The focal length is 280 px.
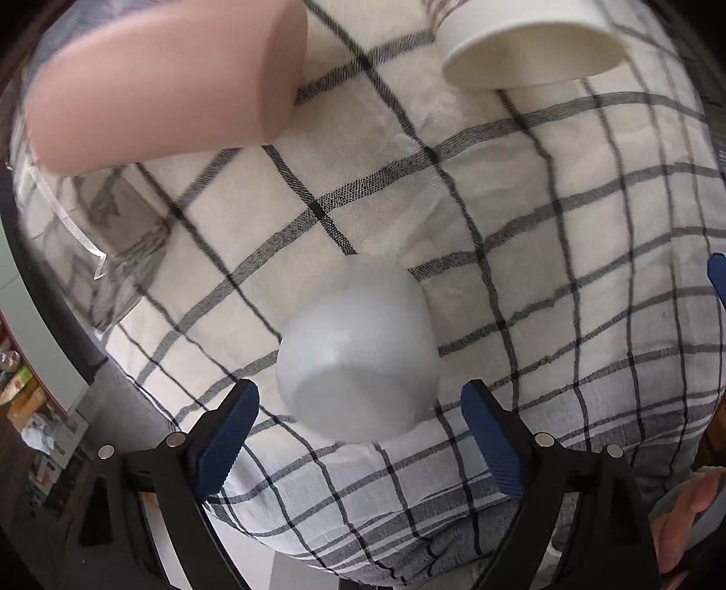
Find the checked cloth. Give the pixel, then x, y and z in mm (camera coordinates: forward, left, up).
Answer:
(567, 272), at (127, -120, 21)

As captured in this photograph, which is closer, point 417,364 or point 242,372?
point 417,364

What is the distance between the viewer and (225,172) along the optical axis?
110 mm

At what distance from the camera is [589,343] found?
0.154 meters

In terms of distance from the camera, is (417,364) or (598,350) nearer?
(417,364)

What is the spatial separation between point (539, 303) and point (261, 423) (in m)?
0.223

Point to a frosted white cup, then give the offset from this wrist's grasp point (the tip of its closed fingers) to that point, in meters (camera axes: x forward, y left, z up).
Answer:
(359, 354), offset (-0.045, 0.000, 0.020)

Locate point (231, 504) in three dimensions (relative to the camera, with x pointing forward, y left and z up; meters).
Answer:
(0.222, 0.139, -0.211)

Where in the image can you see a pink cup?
[164,86]

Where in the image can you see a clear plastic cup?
(91, 236)

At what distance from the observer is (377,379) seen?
88 mm

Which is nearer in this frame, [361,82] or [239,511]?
[361,82]

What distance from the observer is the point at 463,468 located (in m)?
0.217

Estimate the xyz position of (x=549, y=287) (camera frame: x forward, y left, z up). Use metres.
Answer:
(0.133, -0.108, 0.012)

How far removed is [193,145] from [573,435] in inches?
12.89

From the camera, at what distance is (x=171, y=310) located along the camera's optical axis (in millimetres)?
153

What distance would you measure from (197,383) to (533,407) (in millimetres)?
276

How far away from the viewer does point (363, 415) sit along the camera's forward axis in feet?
0.319

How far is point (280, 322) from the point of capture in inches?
6.03

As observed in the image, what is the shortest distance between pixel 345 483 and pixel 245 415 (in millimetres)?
185

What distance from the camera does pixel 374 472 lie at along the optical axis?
0.225 m
